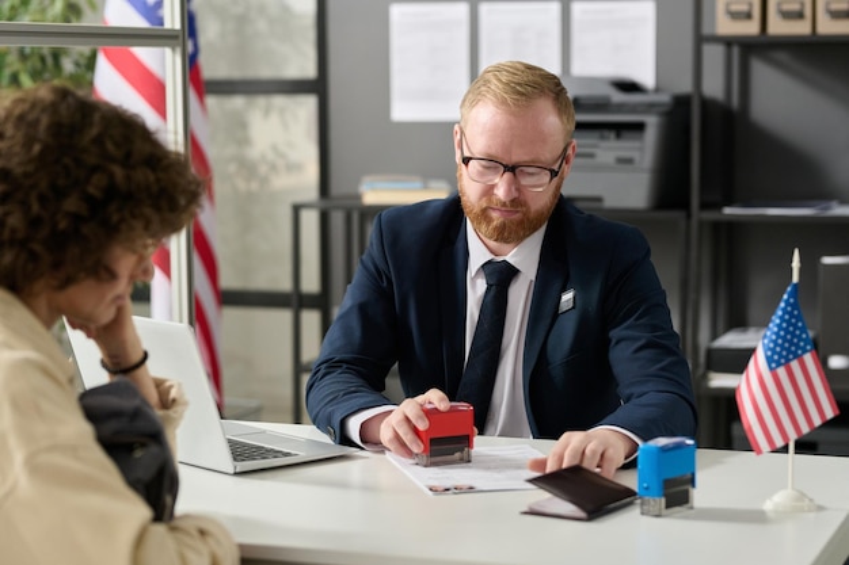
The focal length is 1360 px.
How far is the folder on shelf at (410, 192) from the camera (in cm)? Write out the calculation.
Endpoints: (359, 189), (450, 189)
Actual span ~ 29.6 cm
Span in pixels = 450 - 359 = 91 px
Depth = focal length * actual span / span in pixels = 1360 * 29.6 / 91 = 442.4 cm
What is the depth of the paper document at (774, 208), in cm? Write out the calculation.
Endpoints: (722, 208), (838, 207)
Actual span ~ 34.3 cm
Span in pixels = sqrt((838 - 722)**2 + (208 - 207)**2) = 116 px
Depth = focal length * actual span / span in pixels = 1360 * 34.3 / 116 = 402.1 cm
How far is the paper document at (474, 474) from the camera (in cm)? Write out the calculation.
Endpoints: (392, 463), (543, 455)
Actual span ~ 22.0 cm
Span in pixels = sqrt((543 - 392)**2 + (463 - 455)**2) = 151 px
Depth = focal length * actual span / span in pixels = 1360 * 22.0 / 151 = 198.1 cm
